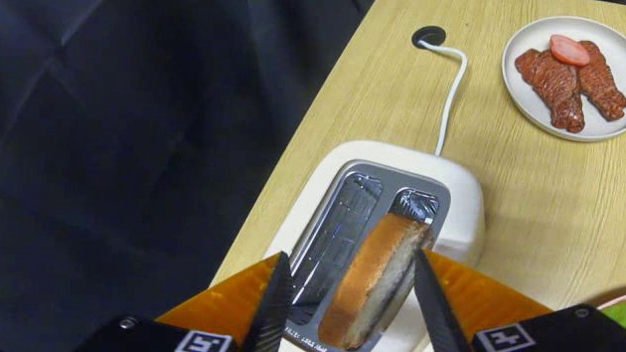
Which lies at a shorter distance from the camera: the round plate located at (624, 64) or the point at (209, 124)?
The round plate located at (624, 64).
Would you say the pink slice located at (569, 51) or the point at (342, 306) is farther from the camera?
The pink slice located at (569, 51).
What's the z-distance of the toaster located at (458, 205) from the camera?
17.4 cm.
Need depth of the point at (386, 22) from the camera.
51.4 cm.
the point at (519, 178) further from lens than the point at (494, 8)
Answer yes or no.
No.
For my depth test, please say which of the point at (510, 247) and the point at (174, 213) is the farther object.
The point at (174, 213).
